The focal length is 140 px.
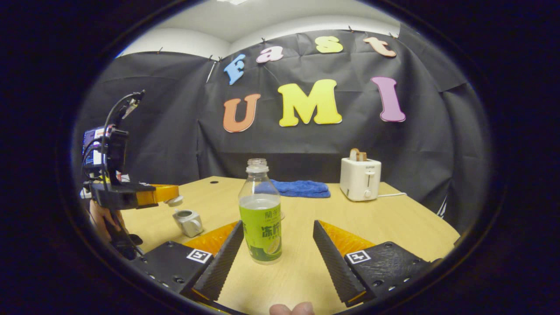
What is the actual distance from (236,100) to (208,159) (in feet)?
1.824

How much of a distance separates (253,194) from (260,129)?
0.772m

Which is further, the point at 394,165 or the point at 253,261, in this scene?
the point at 394,165

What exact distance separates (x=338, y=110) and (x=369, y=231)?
0.697 metres

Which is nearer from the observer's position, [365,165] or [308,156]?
[365,165]

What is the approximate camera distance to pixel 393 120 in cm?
53.5

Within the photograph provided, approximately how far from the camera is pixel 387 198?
0.437 m

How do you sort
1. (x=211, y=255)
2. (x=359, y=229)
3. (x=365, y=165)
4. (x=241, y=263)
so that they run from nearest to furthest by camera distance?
1. (x=211, y=255)
2. (x=241, y=263)
3. (x=359, y=229)
4. (x=365, y=165)

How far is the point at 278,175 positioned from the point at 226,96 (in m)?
0.818

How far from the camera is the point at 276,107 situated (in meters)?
0.830

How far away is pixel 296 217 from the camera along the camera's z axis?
0.388 meters

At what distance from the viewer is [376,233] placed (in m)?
0.252

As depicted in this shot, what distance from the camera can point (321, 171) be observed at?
0.782 m

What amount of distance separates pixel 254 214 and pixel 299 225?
0.201 metres

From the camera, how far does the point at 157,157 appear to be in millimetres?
929

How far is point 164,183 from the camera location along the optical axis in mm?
936

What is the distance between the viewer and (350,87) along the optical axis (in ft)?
2.051

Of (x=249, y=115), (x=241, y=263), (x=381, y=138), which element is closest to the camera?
(x=241, y=263)

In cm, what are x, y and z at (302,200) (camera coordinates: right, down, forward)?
(9.3, 12.2, 52.2)

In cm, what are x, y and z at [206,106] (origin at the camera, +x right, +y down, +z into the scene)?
(-61.1, -62.2, 101.0)

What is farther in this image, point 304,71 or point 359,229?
point 304,71

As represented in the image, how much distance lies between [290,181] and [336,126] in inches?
17.73

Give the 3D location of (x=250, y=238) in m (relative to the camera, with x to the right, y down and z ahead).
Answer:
(-0.041, 0.115, 0.193)
